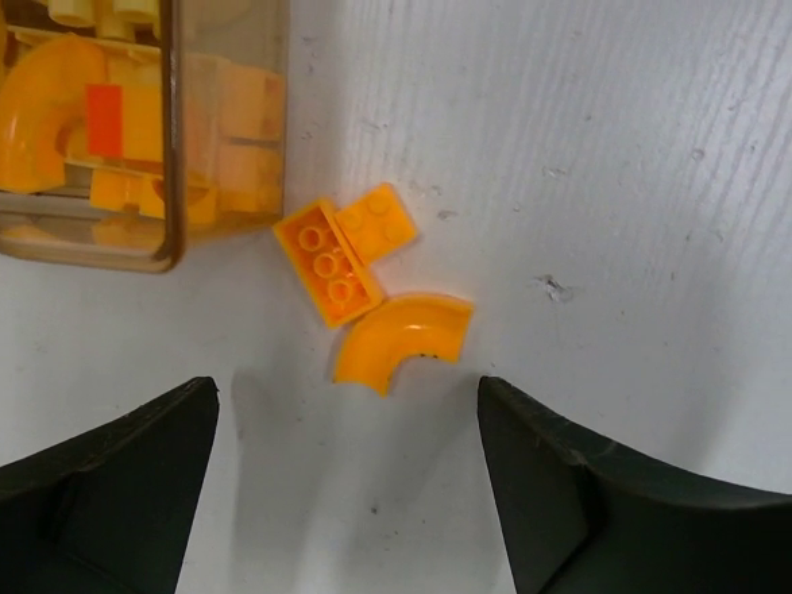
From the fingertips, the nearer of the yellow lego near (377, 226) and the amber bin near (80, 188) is the yellow lego.
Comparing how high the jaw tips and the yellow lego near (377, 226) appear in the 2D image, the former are lower.
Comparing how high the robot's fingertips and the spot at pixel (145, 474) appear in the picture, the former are higher.
